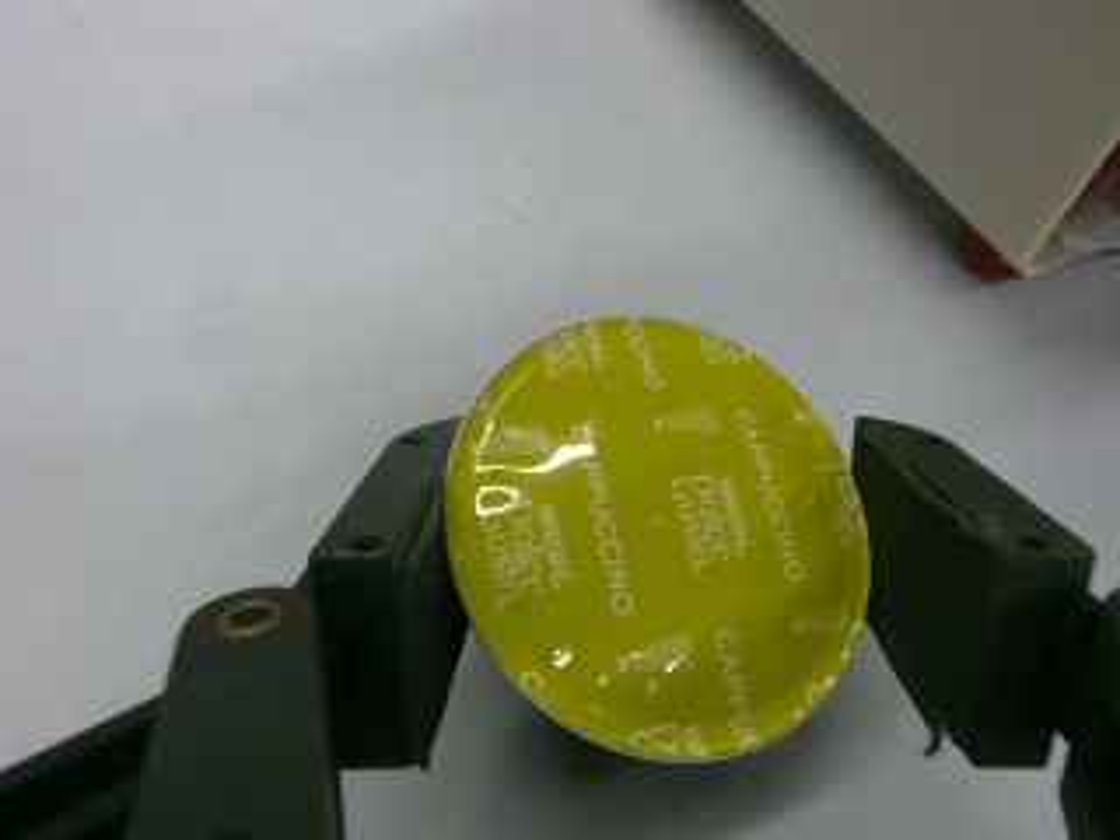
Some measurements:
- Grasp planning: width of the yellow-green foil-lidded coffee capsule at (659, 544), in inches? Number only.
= 2.0
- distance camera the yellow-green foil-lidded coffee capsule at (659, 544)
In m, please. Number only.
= 0.083
